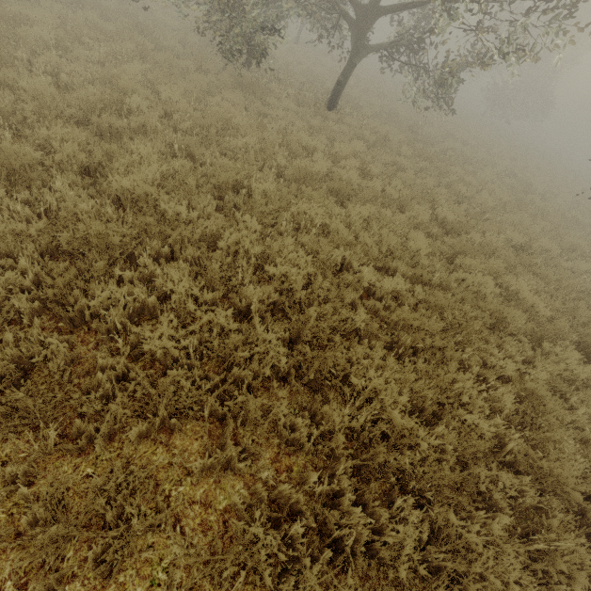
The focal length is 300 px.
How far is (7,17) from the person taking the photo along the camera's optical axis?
777 centimetres

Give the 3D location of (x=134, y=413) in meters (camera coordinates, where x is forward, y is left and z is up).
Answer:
(2.81, 1.50, -1.10)

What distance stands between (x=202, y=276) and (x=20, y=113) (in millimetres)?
4467

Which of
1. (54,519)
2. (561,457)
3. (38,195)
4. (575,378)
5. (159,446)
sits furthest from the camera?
(575,378)

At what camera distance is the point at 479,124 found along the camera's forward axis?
1138 inches

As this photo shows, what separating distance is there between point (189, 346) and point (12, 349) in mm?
1551

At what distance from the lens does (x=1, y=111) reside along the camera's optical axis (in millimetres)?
5081

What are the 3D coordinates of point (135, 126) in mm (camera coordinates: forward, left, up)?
(5972, 3162, 3352)

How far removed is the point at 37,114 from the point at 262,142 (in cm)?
461

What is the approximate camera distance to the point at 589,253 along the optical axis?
10639 mm

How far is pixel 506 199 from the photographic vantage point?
38.4 ft

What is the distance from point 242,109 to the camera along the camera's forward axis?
9.19 metres

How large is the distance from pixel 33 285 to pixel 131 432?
204cm

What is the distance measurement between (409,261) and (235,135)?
5.36 metres

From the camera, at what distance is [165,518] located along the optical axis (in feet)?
8.21

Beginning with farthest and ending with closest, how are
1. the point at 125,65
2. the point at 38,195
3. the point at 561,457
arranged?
the point at 125,65
the point at 38,195
the point at 561,457

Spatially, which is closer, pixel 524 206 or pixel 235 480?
pixel 235 480

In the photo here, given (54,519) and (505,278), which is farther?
(505,278)

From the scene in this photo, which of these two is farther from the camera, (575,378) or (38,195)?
(575,378)

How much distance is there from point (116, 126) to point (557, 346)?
899 centimetres

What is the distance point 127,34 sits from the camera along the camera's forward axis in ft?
33.7

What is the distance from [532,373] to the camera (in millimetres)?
4718
